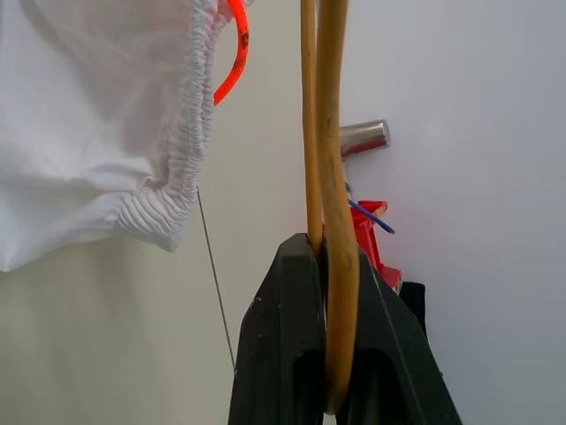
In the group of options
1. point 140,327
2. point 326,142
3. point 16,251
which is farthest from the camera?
point 140,327

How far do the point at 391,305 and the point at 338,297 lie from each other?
1.3 centimetres

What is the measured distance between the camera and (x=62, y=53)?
15.8 cm

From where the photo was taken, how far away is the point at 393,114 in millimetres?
573

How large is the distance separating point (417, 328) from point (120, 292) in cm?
17.1

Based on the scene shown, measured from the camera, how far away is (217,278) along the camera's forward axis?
0.904ft

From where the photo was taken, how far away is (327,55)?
0.051 meters

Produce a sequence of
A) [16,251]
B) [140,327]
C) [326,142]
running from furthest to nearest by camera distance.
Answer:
[140,327]
[16,251]
[326,142]

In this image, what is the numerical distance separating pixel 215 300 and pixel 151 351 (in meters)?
0.069

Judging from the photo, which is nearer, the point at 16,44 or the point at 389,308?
the point at 389,308

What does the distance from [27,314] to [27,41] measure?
120 millimetres

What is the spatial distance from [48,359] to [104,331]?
0.028 m

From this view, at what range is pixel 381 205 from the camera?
0.492 m

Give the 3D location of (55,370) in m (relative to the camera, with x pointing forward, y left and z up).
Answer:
(0.158, 0.102, -0.071)

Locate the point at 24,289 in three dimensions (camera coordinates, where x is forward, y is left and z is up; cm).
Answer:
(14.8, 10.9, -3.2)

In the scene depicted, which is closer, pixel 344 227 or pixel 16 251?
pixel 344 227

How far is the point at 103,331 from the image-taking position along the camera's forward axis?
0.180m

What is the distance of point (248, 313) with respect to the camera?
0.067m

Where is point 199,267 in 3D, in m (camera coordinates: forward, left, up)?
(0.258, 0.059, -0.040)

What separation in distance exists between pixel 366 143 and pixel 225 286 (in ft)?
1.212

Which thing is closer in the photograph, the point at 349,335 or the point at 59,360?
the point at 349,335

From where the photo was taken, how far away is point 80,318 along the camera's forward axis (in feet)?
0.555

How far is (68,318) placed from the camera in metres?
0.164
